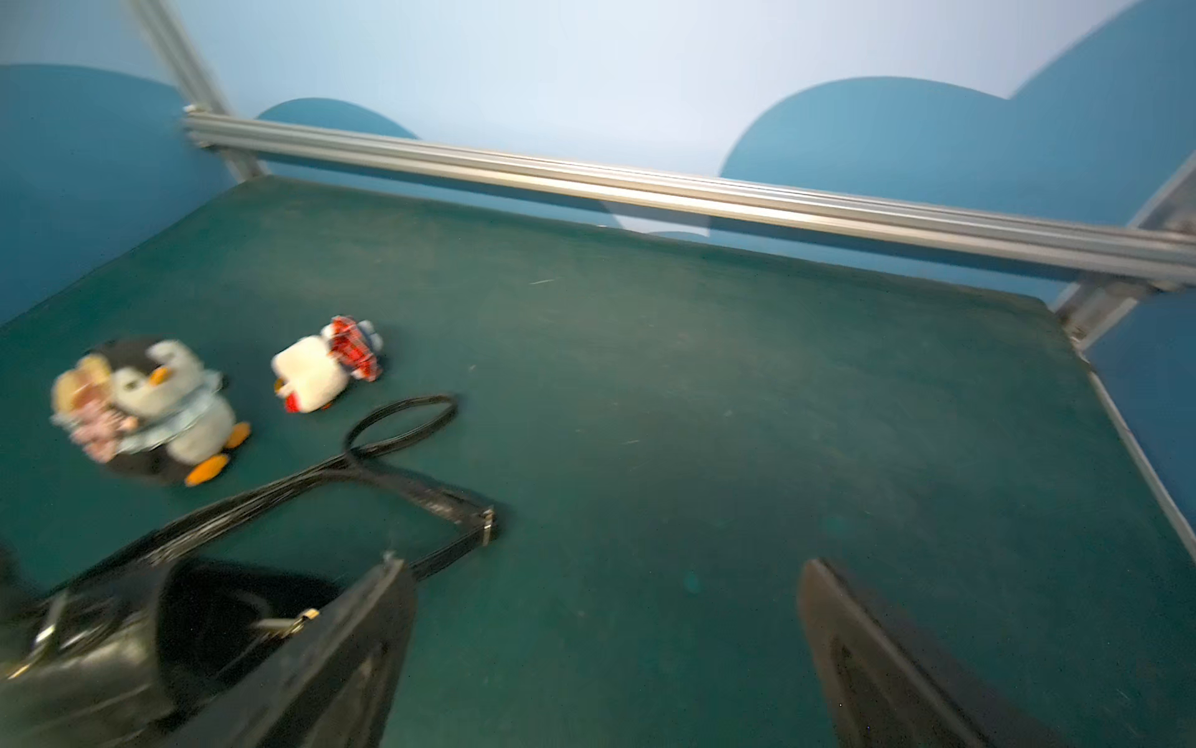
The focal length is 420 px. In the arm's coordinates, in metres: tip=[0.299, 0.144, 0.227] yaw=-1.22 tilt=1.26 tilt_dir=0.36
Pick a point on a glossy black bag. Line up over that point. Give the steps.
Glossy black bag: at (98, 646)
Where the gripper would land: (606, 732)
Offset right in the image: about -0.201 m
Offset up in the image: about 0.010 m
Image right, in the arm's axes = (cos(yaw), sin(yaw)) = (cos(-1.22), sin(-1.22)) = (0.344, -0.939)
Image up, in the arm's axes = (-sin(yaw), cos(yaw)) = (0.939, 0.344)
Move = offset right * image right + offset up * image up = -0.201 * (0.344, -0.939) + 0.010 * (0.939, 0.344) = (-0.060, 0.192) m
New position = tip + move = (0.299, 0.144) + (-0.060, 0.192) = (0.239, 0.336) m
Length of the move = sqrt((-0.060)^2 + 0.192^2) = 0.201 m
Lined up before moving (within 0.02 m)? 0.201 >= 0.02, so no
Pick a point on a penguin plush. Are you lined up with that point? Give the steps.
Penguin plush: at (154, 409)
Where the gripper would land: (606, 732)
Offset right in the image: about -0.339 m
Offset up in the image: about 0.164 m
Image right, in the arm's axes = (cos(yaw), sin(yaw)) = (cos(-1.22), sin(-1.22)) = (0.344, -0.939)
Image up, in the arm's axes = (-sin(yaw), cos(yaw)) = (0.939, 0.344)
Move = offset right * image right + offset up * image up = -0.339 * (0.344, -0.939) + 0.164 * (0.939, 0.344) = (0.037, 0.375) m
New position = tip + move = (0.299, 0.144) + (0.037, 0.375) = (0.336, 0.519) m
Length of the move = sqrt(0.037^2 + 0.375^2) = 0.377 m
Lined up (within 0.02 m)? 0.377 >= 0.02, so no
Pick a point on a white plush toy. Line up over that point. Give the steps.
White plush toy: at (325, 369)
Where the gripper would land: (606, 732)
Offset right in the image: about -0.261 m
Offset up in the image: about 0.238 m
Image right, in the arm's axes = (cos(yaw), sin(yaw)) = (cos(-1.22), sin(-1.22)) = (0.344, -0.939)
Image up, in the arm's axes = (-sin(yaw), cos(yaw)) = (0.939, 0.344)
Move = offset right * image right + offset up * image up = -0.261 * (0.344, -0.939) + 0.238 * (0.939, 0.344) = (0.134, 0.327) m
New position = tip + move = (0.299, 0.144) + (0.134, 0.327) = (0.433, 0.471) m
Length of the move = sqrt(0.134^2 + 0.327^2) = 0.353 m
Lined up before moving (within 0.02 m)? 0.353 >= 0.02, so no
